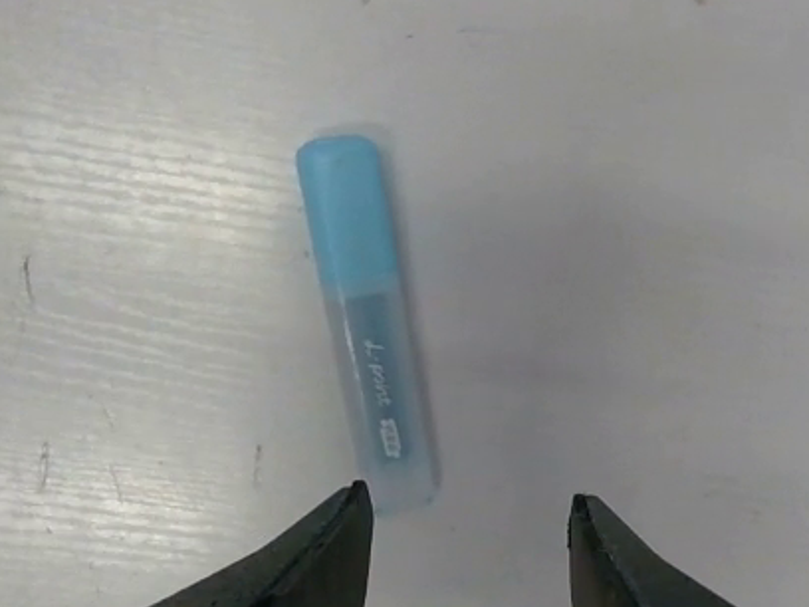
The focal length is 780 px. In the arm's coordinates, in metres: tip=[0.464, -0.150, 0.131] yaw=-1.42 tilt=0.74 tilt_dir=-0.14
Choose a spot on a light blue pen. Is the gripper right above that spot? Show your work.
Light blue pen: pixel (338, 167)
Where the gripper would land: (405, 415)
Error right in the image ≈ -0.019 m
Error up in the image ≈ 0.074 m
Image right, in the arm's axes = (cos(yaw), sin(yaw)) = (cos(-1.42), sin(-1.42)) = (0.150, -0.989)
Image up, in the arm's axes = (-sin(yaw), cos(yaw)) = (0.989, 0.150)
Move = error right · image right + error up · image up = -0.019 · (0.150, -0.989) + 0.074 · (0.989, 0.150) = (0.070, 0.030) m
Target = tip + move = (0.464, -0.150) + (0.070, 0.030) = (0.534, -0.120) m
Length of the move = √(0.070² + 0.030²) = 0.076 m
Lined up (within 0.02 m)? 0.076 ≥ 0.02, so no
